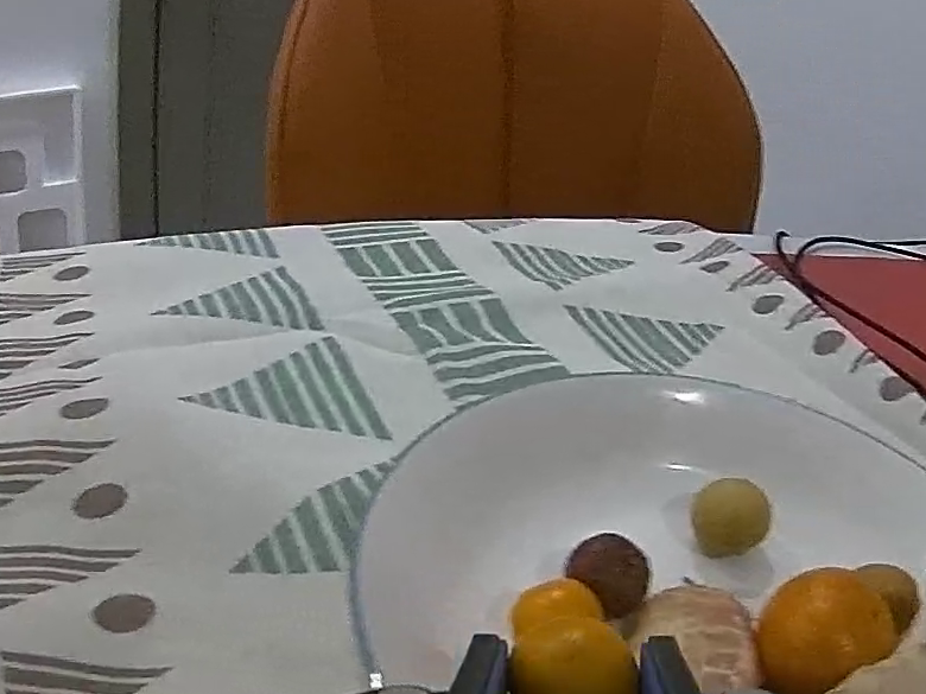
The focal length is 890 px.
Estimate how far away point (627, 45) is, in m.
0.761
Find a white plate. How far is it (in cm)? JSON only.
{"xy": [484, 504], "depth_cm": 26.4}
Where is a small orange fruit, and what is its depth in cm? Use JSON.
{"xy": [538, 596], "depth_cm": 23.2}
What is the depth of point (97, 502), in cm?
25.4
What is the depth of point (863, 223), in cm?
109.9
